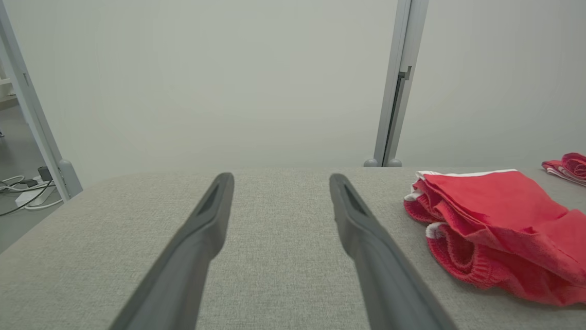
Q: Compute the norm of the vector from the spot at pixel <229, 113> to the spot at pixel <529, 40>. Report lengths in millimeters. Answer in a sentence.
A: The Euclidean distance from the spot at pixel <229, 113> to the spot at pixel <529, 40> measures 787 mm.
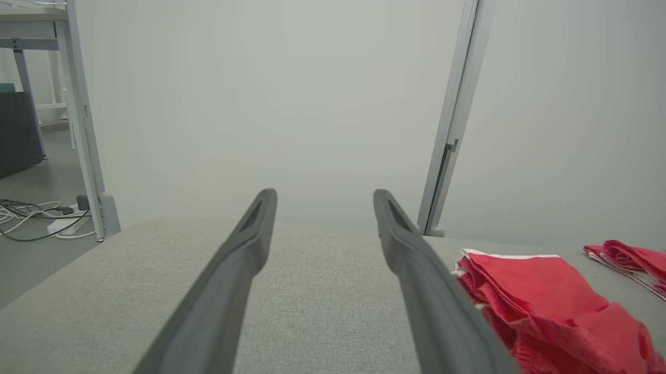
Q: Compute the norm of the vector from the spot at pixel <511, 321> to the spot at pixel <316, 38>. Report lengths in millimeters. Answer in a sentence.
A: The Euclidean distance from the spot at pixel <511, 321> to the spot at pixel <316, 38> measures 650 mm.
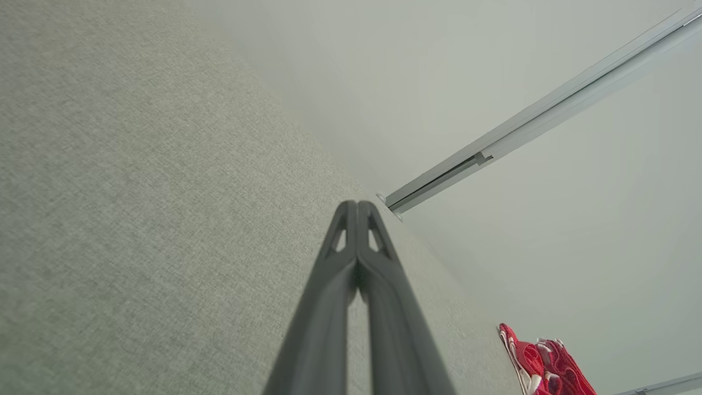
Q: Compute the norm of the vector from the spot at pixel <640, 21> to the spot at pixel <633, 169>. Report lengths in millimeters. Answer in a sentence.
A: The Euclidean distance from the spot at pixel <640, 21> to the spot at pixel <633, 169> measures 304 mm.
